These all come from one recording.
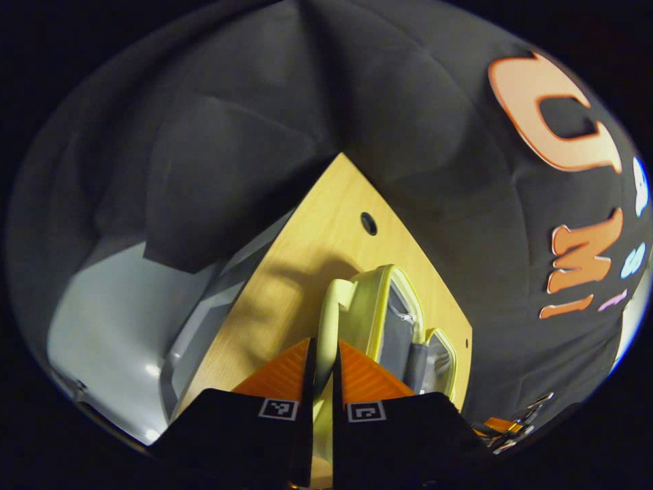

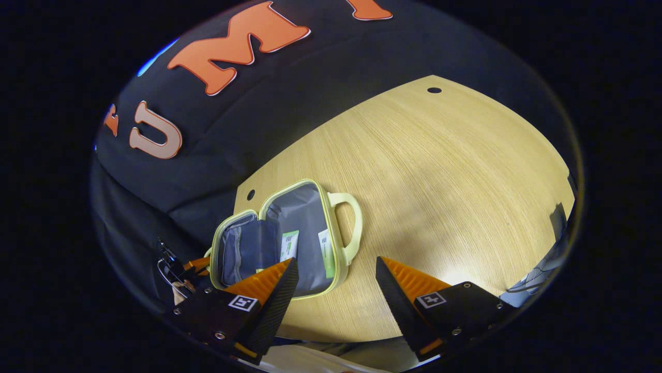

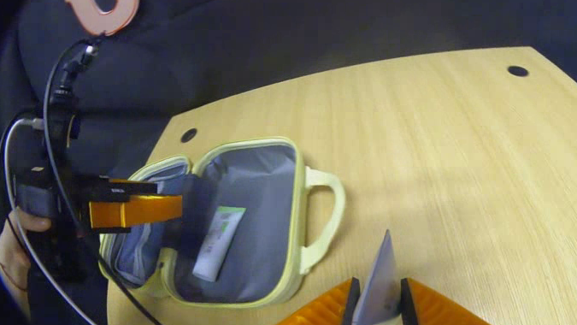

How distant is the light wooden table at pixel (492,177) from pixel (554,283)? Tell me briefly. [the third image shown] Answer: Around 20.8 cm.
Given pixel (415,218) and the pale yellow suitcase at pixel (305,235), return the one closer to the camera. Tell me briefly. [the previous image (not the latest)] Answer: Pixel (415,218) is closest.
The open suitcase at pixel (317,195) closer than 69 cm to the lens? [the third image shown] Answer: Yes
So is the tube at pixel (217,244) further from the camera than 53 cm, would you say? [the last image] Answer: No
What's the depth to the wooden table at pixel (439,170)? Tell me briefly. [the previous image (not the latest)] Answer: 31.0 cm from the camera.
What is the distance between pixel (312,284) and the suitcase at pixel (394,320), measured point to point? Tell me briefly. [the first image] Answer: About 13.8 cm, straight-line.
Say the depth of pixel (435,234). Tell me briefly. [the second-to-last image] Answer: The camera is 26.0 cm from pixel (435,234).
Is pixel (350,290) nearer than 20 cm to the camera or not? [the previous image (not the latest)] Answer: No
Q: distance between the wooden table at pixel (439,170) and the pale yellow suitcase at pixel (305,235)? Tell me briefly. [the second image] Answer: roughly 35.4 cm
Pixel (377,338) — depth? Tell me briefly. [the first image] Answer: About 17.5 cm from the camera.
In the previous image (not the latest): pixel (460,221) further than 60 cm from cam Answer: No
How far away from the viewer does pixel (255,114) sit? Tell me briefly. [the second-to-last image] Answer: 45.6 cm, roughly.
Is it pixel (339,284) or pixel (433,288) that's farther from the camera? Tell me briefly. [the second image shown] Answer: Pixel (339,284) is the more distant one.
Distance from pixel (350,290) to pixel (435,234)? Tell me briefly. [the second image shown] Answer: 21.2 cm
